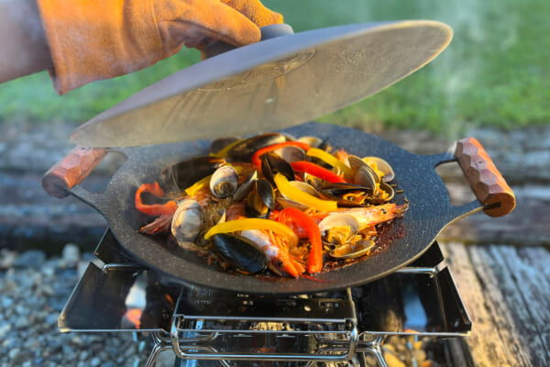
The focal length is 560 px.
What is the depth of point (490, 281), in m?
0.711
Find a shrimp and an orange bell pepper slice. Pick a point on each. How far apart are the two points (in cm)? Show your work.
Shrimp: at (376, 214), depth: about 50.9 cm
Orange bell pepper slice: at (311, 233), depth: about 48.3 cm
Difference in the image plane: about 6.3 cm
Depth difference = 50.9 - 48.3 = 2.6 cm
Distance = sqrt(difference in the image plane^2 + depth difference^2) = sqrt(6.3^2 + 2.6^2) = 6.8 cm
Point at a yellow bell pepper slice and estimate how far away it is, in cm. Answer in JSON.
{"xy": [253, 226], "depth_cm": 47.8}
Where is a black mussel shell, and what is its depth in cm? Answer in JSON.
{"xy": [190, 172], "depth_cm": 55.2}
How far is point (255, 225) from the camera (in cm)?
47.9
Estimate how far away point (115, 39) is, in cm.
41.9
